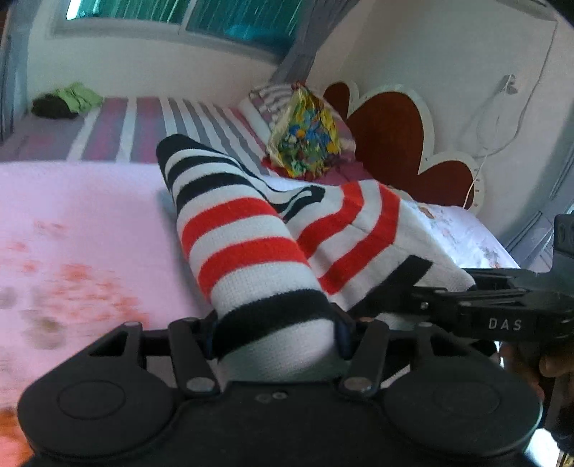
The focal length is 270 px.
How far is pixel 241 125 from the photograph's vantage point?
1.384 m

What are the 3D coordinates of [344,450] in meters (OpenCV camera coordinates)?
(0.013, 0.045, 0.044)

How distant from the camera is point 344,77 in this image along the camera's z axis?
64.50 inches

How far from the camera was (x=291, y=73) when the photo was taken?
60.10 inches

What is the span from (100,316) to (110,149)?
0.851 m

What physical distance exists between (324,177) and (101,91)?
1.380 m

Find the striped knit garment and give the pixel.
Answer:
(251, 248)

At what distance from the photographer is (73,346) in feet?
0.425

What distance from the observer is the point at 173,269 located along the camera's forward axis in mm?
219

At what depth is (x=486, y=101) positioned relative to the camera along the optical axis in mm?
890

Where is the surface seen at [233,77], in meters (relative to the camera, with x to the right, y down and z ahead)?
(-0.330, -1.067, 1.448)

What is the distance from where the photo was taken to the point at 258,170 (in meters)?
1.053

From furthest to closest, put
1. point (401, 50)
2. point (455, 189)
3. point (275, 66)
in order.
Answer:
point (275, 66)
point (401, 50)
point (455, 189)

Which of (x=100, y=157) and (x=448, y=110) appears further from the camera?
(x=448, y=110)

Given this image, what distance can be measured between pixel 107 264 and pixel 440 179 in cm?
135.7

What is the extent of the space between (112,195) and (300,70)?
1749 mm

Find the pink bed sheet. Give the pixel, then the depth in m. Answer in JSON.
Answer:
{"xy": [90, 216], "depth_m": 0.212}

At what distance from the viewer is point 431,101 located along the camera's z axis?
1143 millimetres

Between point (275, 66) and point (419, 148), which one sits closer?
point (419, 148)
